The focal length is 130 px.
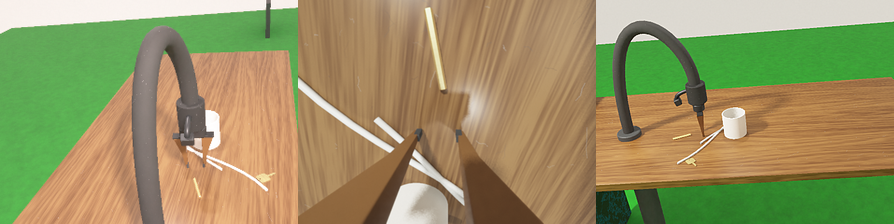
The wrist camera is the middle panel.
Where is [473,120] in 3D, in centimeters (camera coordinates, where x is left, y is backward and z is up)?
(-2.9, -14.2, -1.0)

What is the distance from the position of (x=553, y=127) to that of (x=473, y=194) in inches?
5.46

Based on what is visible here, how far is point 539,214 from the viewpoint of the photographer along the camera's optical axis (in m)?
0.188

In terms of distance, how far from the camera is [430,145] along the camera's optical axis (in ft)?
0.500

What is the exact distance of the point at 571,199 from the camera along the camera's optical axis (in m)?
0.178

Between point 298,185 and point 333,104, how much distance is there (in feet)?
0.452

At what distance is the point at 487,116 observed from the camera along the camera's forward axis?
14.1 cm

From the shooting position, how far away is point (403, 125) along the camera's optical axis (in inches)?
5.68

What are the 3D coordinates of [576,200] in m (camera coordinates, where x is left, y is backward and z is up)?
(-0.181, -0.179, -0.124)

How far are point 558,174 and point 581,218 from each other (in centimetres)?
10.0

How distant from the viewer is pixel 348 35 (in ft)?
0.383

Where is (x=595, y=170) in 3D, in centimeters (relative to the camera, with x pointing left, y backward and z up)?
(-18.9, -16.3, -7.4)

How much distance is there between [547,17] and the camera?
111 millimetres

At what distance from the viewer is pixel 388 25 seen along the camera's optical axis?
11.4 centimetres

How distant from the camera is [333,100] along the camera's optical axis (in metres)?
0.136
